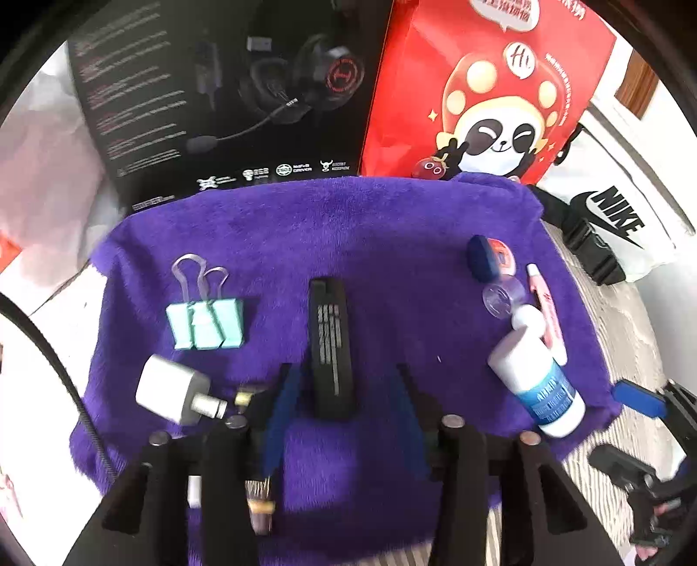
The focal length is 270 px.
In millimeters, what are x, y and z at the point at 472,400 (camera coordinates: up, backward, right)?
(-60, -142, 78)

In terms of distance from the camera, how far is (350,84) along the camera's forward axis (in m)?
0.137

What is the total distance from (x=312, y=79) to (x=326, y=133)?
0.155ft

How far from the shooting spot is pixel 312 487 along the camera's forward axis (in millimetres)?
112

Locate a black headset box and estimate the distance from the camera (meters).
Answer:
(226, 96), 0.120 meters

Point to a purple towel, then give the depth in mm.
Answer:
(392, 226), 185 mm

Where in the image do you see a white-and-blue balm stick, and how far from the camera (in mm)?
(538, 385), 119 mm

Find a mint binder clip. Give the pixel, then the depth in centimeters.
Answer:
(205, 321), 13.0 centimeters

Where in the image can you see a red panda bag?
(492,87)

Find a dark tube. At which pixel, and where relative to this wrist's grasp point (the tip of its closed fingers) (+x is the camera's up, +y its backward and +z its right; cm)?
[259,510], offset (-6.4, 3.6, -4.0)

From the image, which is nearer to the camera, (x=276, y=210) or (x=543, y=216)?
(x=276, y=210)

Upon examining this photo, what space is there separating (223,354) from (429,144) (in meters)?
0.207

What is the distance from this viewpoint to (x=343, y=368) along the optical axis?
133 mm

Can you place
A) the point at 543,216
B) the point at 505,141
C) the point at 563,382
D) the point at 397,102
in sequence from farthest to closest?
the point at 543,216, the point at 505,141, the point at 397,102, the point at 563,382

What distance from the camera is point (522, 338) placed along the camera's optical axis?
0.127 m

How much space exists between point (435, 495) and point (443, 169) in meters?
0.240

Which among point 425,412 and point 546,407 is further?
point 546,407

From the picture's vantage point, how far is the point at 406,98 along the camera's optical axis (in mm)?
142

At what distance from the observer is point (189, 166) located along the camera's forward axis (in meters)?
0.156

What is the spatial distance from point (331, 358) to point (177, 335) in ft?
0.290

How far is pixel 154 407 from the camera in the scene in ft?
0.320

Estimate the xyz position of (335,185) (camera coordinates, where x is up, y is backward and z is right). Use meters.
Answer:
(0.077, -0.163, -0.006)

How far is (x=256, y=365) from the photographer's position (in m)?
0.138
